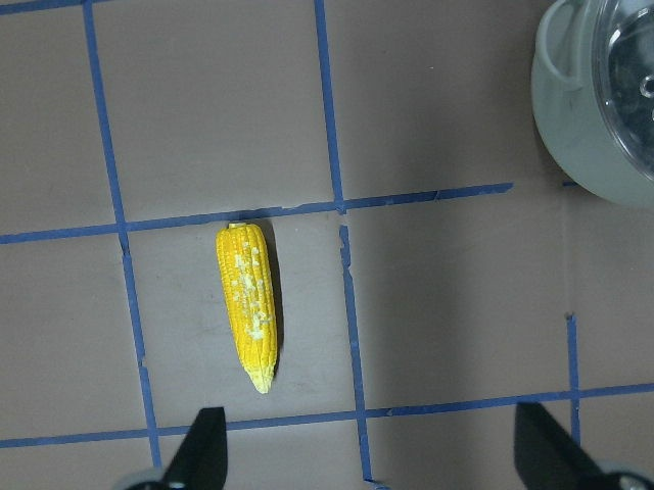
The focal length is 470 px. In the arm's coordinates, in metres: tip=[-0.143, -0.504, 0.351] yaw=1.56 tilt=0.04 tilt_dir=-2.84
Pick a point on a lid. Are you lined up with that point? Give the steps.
Lid: at (632, 92)
Where the gripper would land: (347, 273)
Offset right in the picture ≈ 0.230 m
Offset up in the picture ≈ 0.159 m
Picture right, in the arm's axes = (cos(yaw), sin(yaw)) = (cos(1.56), sin(1.56)) = (0.011, 1.000)
Picture up, in the arm's axes = (-sin(yaw), cos(yaw)) = (-1.000, 0.011)
Move = offset right · picture right + offset up · picture up = 0.230 · (0.011, 1.000) + 0.159 · (-1.000, 0.011) = (-0.156, 0.232) m
Goal = tip + move = (-0.143, -0.504) + (-0.156, 0.232) = (-0.299, -0.272) m
Distance to move = √((-0.156)² + 0.232²) = 0.280 m
Lined up (within 0.02 m)? 0.280 ≥ 0.02, so no
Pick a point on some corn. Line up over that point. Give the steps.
Corn: at (241, 252)
Where the gripper would land: (347, 273)
Offset right in the picture ≈ -0.105 m
Offset up in the picture ≈ 0.029 m
Picture right, in the arm's axes = (cos(yaw), sin(yaw)) = (cos(1.56), sin(1.56)) = (0.011, 1.000)
Picture up, in the arm's axes = (-sin(yaw), cos(yaw)) = (-1.000, 0.011)
Move = offset right · picture right + offset up · picture up = -0.105 · (0.011, 1.000) + 0.029 · (-1.000, 0.011) = (-0.030, -0.105) m
Goal = tip + move = (-0.143, -0.504) + (-0.030, -0.105) = (-0.173, -0.609) m
Distance to move = √((-0.030)² + (-0.105)²) = 0.109 m
Lined up before the move (within 0.02 m)? 0.109 ≥ 0.02, so no
